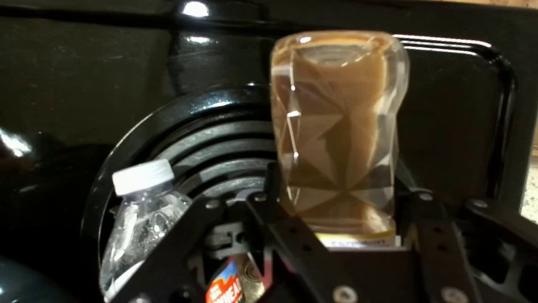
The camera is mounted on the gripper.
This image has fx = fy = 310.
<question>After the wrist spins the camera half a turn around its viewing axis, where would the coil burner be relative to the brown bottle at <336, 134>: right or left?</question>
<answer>right</answer>
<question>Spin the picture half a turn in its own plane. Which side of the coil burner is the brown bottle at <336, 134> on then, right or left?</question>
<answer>left</answer>
